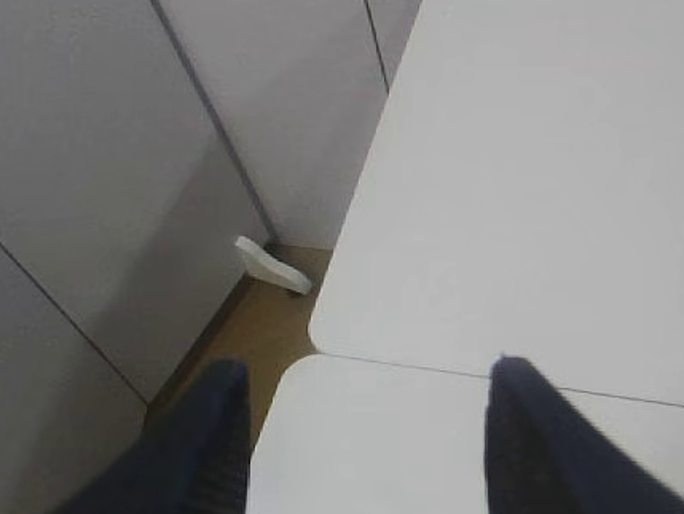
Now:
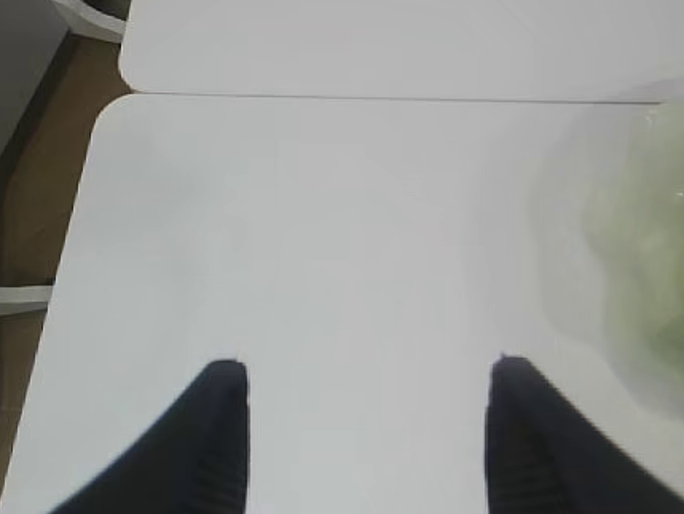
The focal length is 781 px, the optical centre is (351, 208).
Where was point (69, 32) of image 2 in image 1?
[245, 274]
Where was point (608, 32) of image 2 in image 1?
out of view
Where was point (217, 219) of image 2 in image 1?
[385, 488]
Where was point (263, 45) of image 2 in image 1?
[442, 323]
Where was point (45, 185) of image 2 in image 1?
hidden
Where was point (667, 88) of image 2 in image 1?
out of view
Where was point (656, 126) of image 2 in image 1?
out of view
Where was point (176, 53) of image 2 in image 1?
[361, 321]
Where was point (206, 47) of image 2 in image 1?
[389, 318]
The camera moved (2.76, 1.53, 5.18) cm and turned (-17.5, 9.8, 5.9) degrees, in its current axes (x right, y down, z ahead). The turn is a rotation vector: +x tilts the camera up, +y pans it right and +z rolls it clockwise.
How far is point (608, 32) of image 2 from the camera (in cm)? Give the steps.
In image 1: out of view, so can't triangulate
Estimated depth ≈ 53.1 cm
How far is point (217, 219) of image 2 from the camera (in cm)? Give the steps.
In image 1: (385, 488)
Lens distortion: small
With the camera's turn undone = (385, 488) rotated by (17.5, -9.8, -5.9) degrees = (267, 241)
Disparity in x = 267 - 217 = 50 px
Pixels from centre = 267 - 351 = -84 px
Depth = (focal length * move right - pixels from centre * move ahead) / disparity = (781 * 2.76 - (-84) * 5.18) / 50 = (2155.56 - (-435.12)) / 50 = 2590.68 / 50 = 51.8 cm
